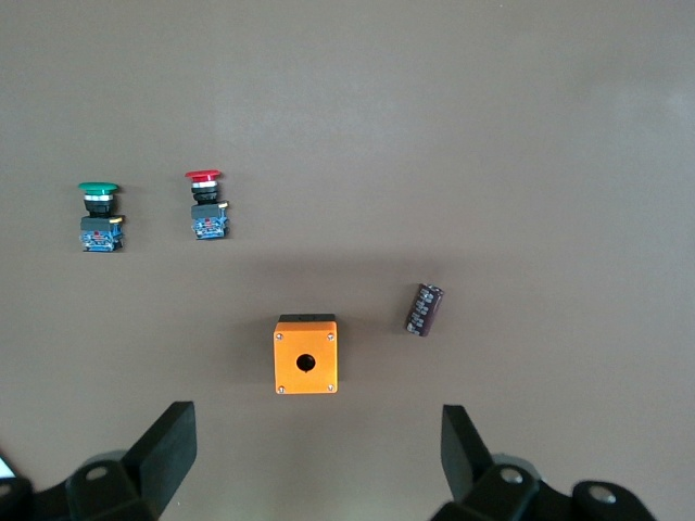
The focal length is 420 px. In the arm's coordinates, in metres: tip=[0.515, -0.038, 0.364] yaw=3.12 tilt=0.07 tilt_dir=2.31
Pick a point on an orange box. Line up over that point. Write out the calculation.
Orange box: pixel (305, 342)
Going straight down, the gripper lands at: (325, 262)
Error right in the image ≈ -0.023 m
Error up in the image ≈ -0.083 m
Image right, in the arm's axes = (cos(yaw), sin(yaw)) = (cos(3.12), sin(3.12)) = (-1.000, 0.022)
Image up, in the arm's axes = (-sin(yaw), cos(yaw)) = (-0.022, -1.000)
Move = error right × image right + error up × image up = -0.023 × (-1.000, 0.022) + (-0.083) × (-0.022, -1.000) = (0.025, 0.082) m
Goal = tip + move = (0.515, -0.038) + (0.025, 0.082) = (0.540, 0.044) m
Length of the move = √(0.025² + 0.082²) = 0.086 m
Lined up before moving (within 0.02 m)? 0.086 ≥ 0.02, so no
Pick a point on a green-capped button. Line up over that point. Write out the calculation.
Green-capped button: pixel (95, 189)
Going straight down, the gripper lands at: (325, 262)
Error right in the image ≈ -0.254 m
Error up in the image ≈ 0.093 m
Image right, in the arm's axes = (cos(yaw), sin(yaw)) = (cos(3.12), sin(3.12)) = (-1.000, 0.022)
Image up, in the arm's axes = (-sin(yaw), cos(yaw)) = (-0.022, -1.000)
Move = error right × image right + error up × image up = -0.254 × (-1.000, 0.022) + 0.093 × (-0.022, -1.000) = (0.252, -0.099) m
Goal = tip + move = (0.515, -0.038) + (0.252, -0.099) = (0.767, -0.137) m
Length of the move = √(0.252² + (-0.099)²) = 0.271 m
Lined up before moving (within 0.02 m)? 0.271 ≥ 0.02, so no
